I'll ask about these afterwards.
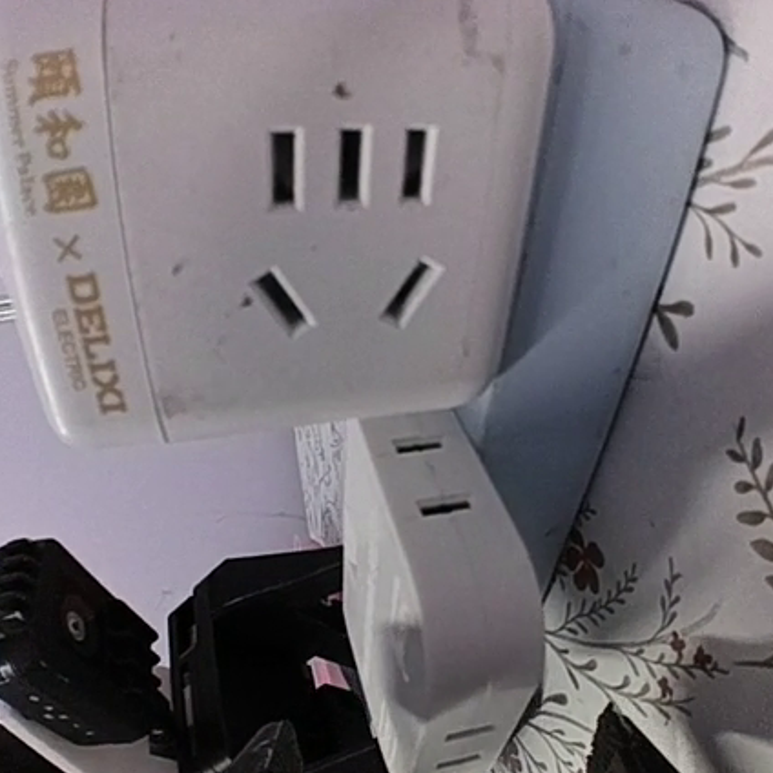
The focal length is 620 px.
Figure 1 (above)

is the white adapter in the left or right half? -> Left.
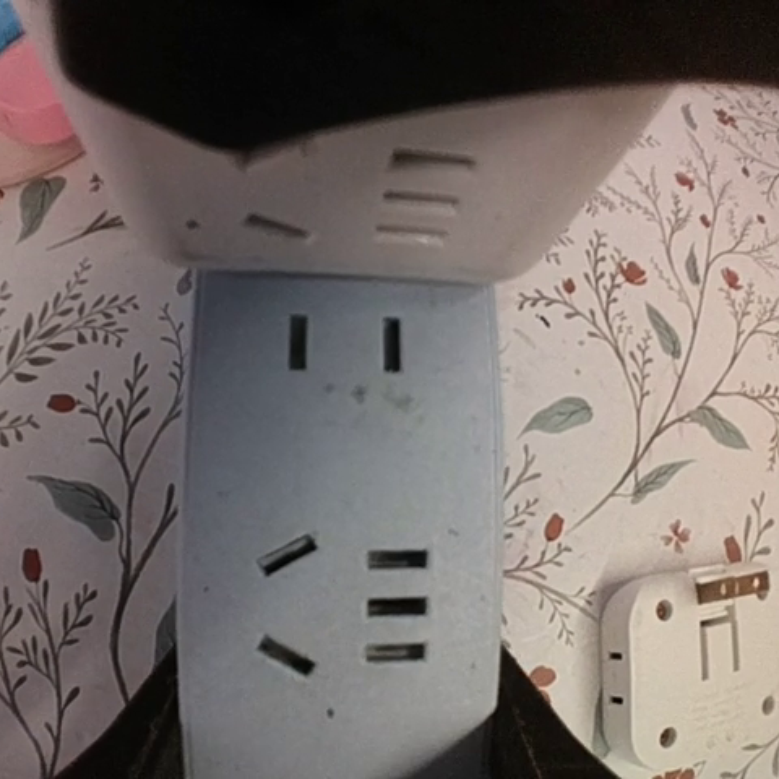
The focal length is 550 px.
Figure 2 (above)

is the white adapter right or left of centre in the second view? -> Right.
